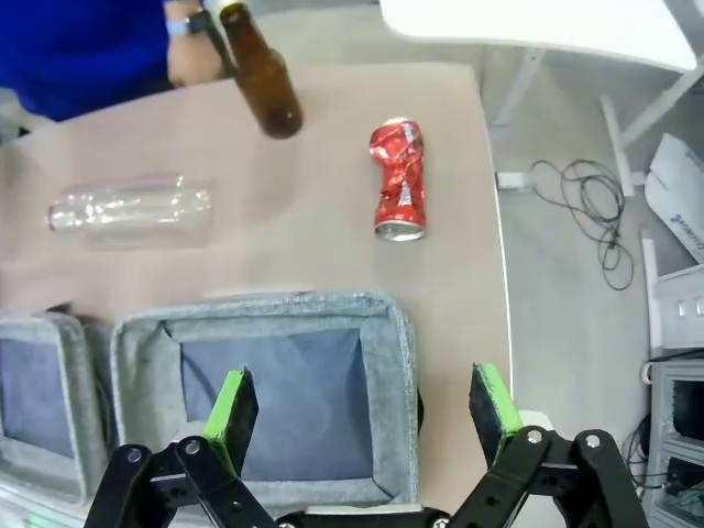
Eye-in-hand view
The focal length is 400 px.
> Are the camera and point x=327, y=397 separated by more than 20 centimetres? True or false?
true
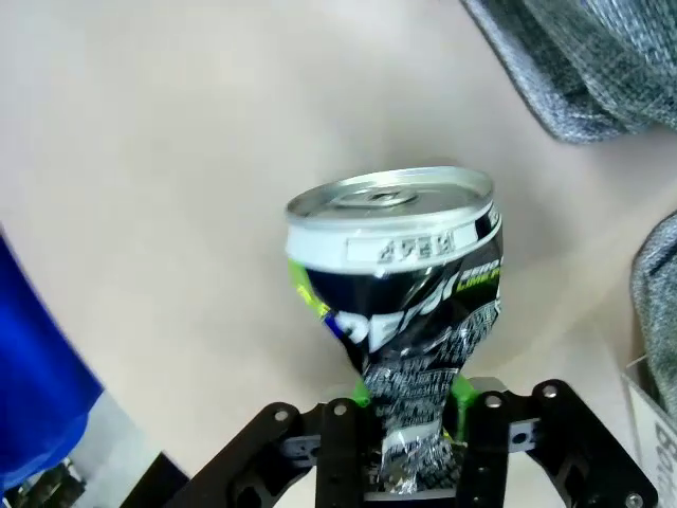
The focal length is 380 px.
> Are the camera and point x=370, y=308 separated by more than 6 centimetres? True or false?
true
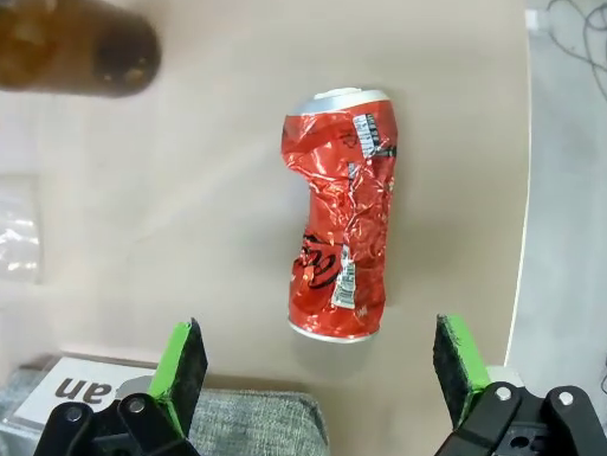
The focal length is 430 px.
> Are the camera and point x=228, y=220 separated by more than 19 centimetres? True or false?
true
